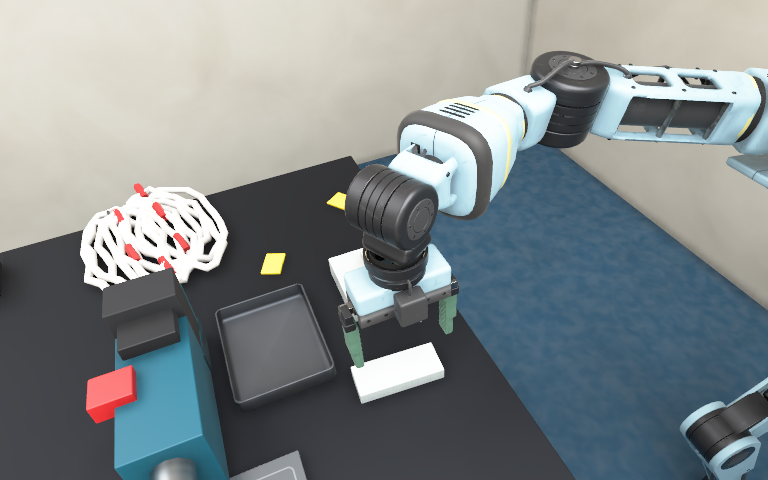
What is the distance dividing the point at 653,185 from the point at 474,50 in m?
0.96

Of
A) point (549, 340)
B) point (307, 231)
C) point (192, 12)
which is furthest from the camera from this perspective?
point (192, 12)

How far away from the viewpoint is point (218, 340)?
31.94 inches

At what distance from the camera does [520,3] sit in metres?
2.31

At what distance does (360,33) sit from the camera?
211.6cm

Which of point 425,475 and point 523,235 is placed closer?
point 425,475

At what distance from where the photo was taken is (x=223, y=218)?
1039 mm

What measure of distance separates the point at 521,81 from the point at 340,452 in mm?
507

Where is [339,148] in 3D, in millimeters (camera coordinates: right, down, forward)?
(-201, -414, 2401)

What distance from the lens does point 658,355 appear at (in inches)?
62.93

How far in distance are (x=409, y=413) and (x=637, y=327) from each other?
124.9 cm

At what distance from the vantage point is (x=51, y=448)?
0.69 meters

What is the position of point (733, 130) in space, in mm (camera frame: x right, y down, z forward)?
(444, -139, 675)

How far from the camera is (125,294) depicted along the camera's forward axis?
2.244 ft

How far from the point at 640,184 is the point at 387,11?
1.20 metres

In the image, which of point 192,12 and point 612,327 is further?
point 192,12

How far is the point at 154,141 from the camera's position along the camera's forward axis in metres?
2.06

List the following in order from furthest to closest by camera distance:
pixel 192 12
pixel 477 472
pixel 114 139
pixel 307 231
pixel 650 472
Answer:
pixel 114 139
pixel 192 12
pixel 650 472
pixel 307 231
pixel 477 472

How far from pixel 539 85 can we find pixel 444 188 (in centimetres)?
20.2

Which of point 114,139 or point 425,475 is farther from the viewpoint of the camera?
point 114,139

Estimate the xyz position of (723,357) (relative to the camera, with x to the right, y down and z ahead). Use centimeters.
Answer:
(100.8, 34.9, 157.8)

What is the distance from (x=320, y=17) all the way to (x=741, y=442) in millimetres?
1839

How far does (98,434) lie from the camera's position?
70.6 centimetres
